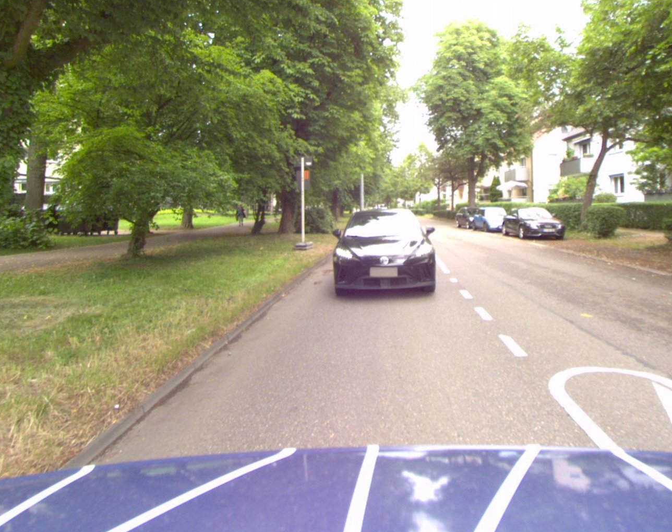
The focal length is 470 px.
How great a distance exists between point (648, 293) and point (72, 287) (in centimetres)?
1050

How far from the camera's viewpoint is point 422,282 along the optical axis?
7.90 meters

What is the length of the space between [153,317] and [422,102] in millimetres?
34601

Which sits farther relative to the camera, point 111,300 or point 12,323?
point 111,300

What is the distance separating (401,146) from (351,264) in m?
58.3

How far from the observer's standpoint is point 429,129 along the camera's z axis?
1510 inches

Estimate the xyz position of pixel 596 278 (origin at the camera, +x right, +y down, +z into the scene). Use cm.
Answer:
(567, 27, 992)

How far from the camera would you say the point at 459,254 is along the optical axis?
50.9 ft

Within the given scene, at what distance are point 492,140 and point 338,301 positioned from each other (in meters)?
28.5

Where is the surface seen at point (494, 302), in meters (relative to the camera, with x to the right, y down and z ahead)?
(2.73, 0.61, 8.02)

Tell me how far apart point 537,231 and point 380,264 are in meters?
13.8

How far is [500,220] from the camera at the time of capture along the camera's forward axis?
82.6 ft

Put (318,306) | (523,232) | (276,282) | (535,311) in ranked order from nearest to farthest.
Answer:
(535,311)
(318,306)
(276,282)
(523,232)

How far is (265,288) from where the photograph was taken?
927 centimetres

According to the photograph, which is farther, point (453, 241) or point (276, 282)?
point (453, 241)

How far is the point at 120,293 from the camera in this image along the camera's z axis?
8.42 metres

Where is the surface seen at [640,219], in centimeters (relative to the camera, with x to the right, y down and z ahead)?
(1545, -234, 2265)

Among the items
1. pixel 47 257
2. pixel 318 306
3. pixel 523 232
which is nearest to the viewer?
pixel 318 306

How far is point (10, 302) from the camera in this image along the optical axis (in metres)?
7.87

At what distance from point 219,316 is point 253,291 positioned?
80.1 inches

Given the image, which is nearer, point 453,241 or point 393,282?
point 393,282

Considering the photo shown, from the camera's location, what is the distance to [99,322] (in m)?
6.41

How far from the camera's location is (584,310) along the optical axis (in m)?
7.09
